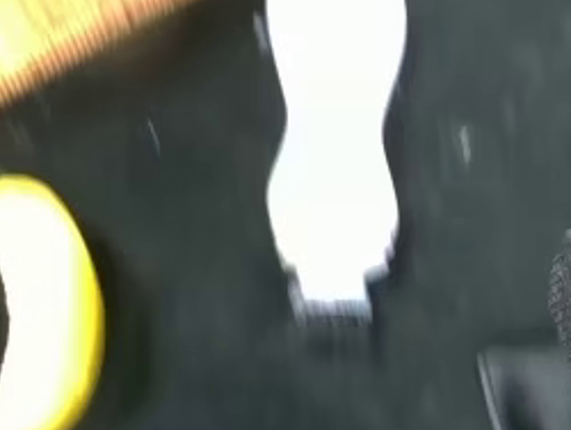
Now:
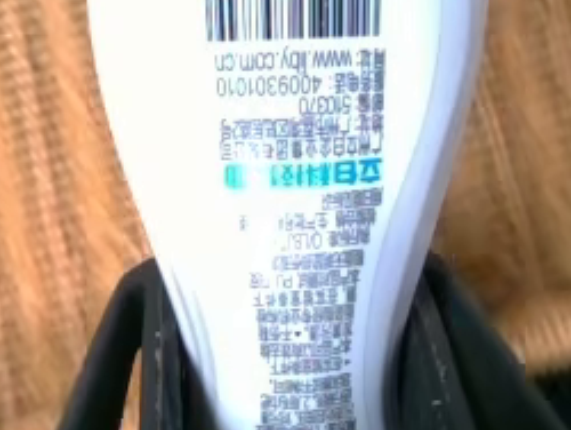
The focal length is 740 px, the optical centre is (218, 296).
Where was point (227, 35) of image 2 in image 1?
out of view
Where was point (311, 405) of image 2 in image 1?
out of view
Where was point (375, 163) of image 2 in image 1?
out of view
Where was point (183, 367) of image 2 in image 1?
on the gripper
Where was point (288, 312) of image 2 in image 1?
out of view
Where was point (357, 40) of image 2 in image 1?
out of view
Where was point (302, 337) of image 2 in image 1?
out of view
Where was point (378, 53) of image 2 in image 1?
out of view
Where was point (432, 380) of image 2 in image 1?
on the gripper
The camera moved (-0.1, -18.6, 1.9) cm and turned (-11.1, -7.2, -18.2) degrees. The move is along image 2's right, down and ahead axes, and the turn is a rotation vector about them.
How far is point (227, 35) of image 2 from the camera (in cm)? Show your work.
Same point in image 1: out of view, so can't triangulate
Depth ~ 9.1 cm
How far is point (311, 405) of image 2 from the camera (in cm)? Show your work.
Same point in image 1: out of view, so can't triangulate
Depth ~ 10.4 cm
